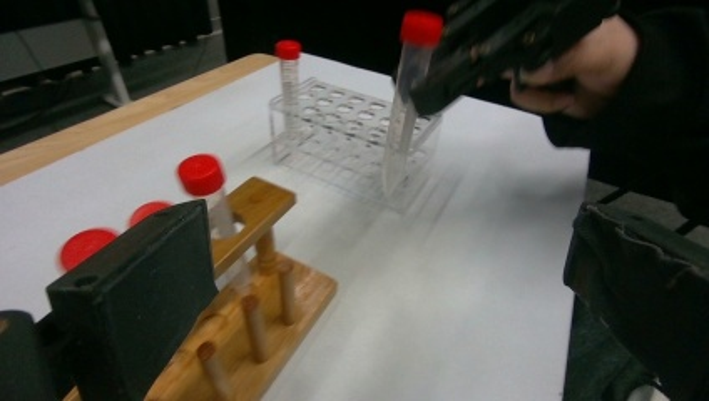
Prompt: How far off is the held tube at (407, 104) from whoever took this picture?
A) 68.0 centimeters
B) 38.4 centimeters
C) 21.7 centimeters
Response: C) 21.7 centimeters

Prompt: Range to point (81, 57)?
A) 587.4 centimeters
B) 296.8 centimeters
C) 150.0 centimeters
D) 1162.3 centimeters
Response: C) 150.0 centimeters

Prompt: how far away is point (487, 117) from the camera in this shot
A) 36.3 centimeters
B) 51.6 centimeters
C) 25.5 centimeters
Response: B) 51.6 centimeters

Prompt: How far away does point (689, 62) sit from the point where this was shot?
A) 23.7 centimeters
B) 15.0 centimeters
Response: A) 23.7 centimeters

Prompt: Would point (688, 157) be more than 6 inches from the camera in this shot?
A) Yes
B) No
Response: A) Yes

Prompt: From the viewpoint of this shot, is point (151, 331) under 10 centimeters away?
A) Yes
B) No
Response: A) Yes

